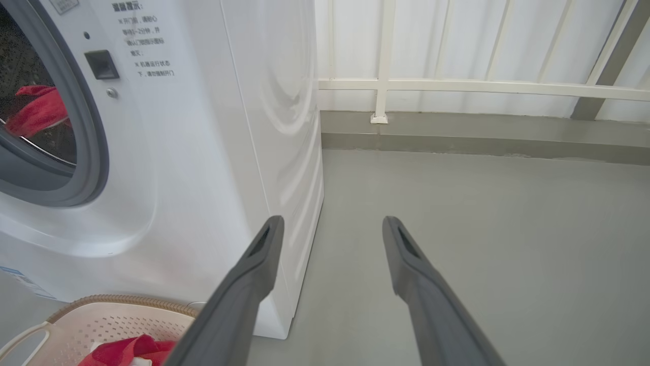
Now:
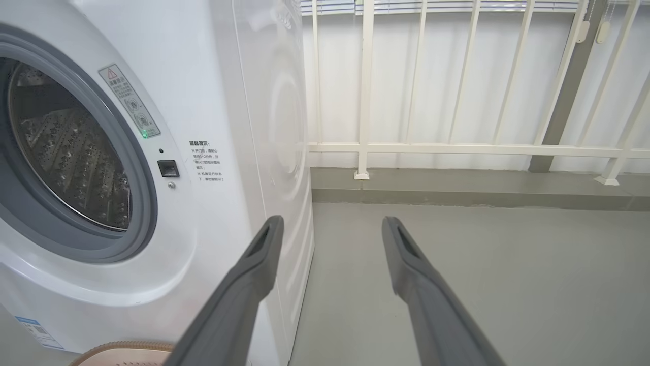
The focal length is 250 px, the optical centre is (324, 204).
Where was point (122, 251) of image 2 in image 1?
[77, 193]
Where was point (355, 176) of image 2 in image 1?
[372, 119]
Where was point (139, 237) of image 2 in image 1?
[92, 176]
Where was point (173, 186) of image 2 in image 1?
[114, 94]
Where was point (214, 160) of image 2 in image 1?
[155, 38]
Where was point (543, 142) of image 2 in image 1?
[597, 82]
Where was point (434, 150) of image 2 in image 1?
[466, 88]
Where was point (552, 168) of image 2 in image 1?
[599, 115]
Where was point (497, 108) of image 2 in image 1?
[548, 37]
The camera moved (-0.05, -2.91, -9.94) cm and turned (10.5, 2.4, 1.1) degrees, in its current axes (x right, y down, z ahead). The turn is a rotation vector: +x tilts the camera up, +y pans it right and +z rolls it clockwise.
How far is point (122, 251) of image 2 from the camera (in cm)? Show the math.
Match in image 1: (77, 193)
Lens distortion: too large to triangulate
Depth ~ 38.2 cm
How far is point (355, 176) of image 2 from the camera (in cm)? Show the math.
Match in image 1: (372, 119)
Lens distortion: small
Without the rotation = (372, 119) rotated by (-10.5, -2.4, -1.1) degrees = (358, 167)
Shift in y = 167 - 176 = -9 px, too small to triangulate
Depth ~ 125.9 cm
